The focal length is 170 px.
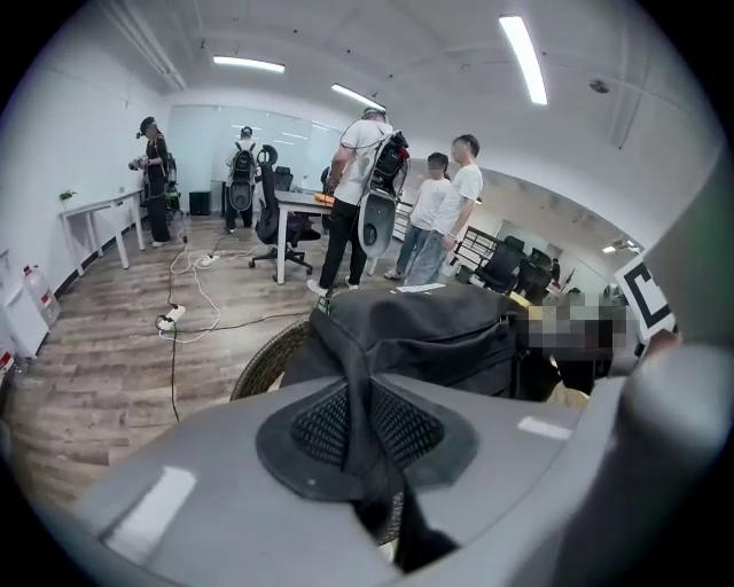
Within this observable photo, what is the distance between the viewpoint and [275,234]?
138.1 cm

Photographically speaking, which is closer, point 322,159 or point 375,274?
point 375,274

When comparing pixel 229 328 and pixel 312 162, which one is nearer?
pixel 229 328

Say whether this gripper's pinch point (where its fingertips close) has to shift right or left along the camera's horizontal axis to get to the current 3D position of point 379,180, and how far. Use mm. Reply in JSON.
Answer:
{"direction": "right", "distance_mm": 111}

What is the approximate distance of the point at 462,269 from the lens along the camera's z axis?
300.8cm

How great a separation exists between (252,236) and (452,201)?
8.607 ft

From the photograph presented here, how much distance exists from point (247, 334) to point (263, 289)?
521 mm

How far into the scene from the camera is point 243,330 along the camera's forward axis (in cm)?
103.0

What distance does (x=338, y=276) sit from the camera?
1.952 m

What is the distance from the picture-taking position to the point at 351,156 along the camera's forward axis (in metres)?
1.014

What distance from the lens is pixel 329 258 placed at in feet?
4.667

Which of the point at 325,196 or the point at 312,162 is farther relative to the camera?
the point at 312,162

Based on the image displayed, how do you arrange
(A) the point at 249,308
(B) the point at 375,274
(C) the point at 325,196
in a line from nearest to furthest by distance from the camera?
(A) the point at 249,308 → (C) the point at 325,196 → (B) the point at 375,274

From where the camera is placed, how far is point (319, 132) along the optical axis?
331.1 centimetres

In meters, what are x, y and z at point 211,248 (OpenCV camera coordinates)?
(-1.892, -0.535, 1.742)

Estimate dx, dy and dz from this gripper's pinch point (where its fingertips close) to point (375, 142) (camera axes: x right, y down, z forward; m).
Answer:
(0.082, -1.039, 0.833)

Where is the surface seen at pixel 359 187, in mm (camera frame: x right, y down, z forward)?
(-18, -724, 1107)

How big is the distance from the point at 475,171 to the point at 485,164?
8.081ft

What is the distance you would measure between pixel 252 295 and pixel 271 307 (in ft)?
0.756

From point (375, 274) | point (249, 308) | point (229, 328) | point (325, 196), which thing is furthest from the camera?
point (375, 274)

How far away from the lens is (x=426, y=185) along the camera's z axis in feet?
5.670

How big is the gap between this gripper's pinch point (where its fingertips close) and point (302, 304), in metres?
1.413

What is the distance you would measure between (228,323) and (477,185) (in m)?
2.069

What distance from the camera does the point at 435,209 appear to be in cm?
167.1

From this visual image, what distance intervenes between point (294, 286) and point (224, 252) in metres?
1.087

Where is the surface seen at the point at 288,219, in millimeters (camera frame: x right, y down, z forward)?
(-673, -652, 1451)

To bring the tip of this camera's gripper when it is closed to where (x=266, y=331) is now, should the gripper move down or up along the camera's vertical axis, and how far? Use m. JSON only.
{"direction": "down", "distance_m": 0.233}
